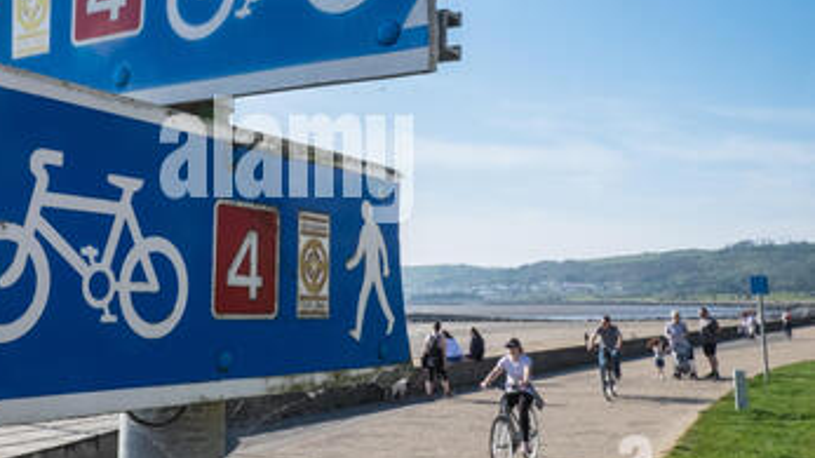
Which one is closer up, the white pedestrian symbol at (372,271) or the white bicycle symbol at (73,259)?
the white bicycle symbol
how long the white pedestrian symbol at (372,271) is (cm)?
15.0 centimeters
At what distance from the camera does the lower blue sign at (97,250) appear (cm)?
100.0 centimeters
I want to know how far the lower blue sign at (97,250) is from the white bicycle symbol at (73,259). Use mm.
27 millimeters
